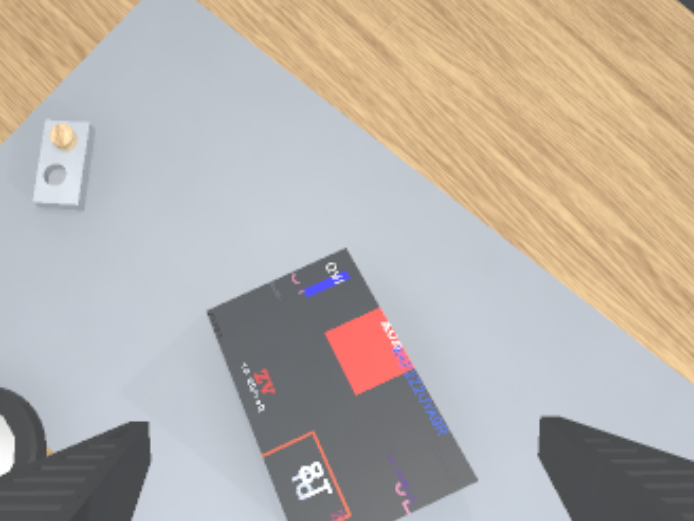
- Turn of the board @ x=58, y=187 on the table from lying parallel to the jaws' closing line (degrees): 85
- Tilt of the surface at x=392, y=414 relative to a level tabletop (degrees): 23
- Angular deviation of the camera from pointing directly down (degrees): 13
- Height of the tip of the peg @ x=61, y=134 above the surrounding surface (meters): 0.01
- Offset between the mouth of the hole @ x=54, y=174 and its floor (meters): 0.01
